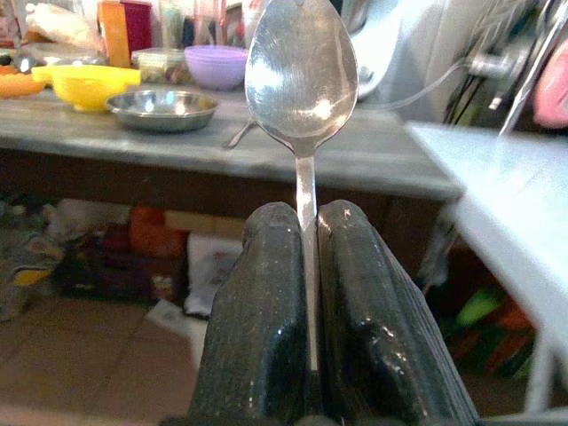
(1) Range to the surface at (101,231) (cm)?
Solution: 110.2 cm
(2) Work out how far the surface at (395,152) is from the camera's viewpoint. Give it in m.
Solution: 0.500 m
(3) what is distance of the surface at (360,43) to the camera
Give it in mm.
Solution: 765 mm
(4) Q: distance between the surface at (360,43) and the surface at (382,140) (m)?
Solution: 0.328 m
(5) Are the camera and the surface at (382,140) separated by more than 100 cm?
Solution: no
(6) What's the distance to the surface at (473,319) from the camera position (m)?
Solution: 0.842 m
